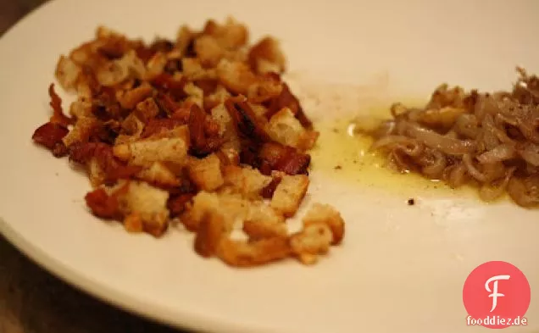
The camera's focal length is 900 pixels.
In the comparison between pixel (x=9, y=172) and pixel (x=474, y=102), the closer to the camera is pixel (x=9, y=172).
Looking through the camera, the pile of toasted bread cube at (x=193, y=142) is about 289 mm away.
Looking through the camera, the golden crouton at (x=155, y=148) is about 276 mm away.
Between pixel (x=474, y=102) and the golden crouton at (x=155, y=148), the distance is 118 mm.
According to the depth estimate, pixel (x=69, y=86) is 326 mm from the camera.
